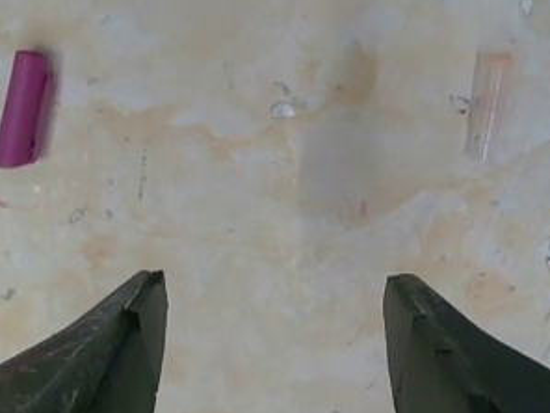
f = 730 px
the surface at (157,255) observed depth	26.3 centimetres
3D dist the surface at (249,393) to the surface at (157,255)	6.1 centimetres
the surface at (339,34) camera depth	23.4 centimetres
the surface at (249,393) observed depth	26.8 centimetres
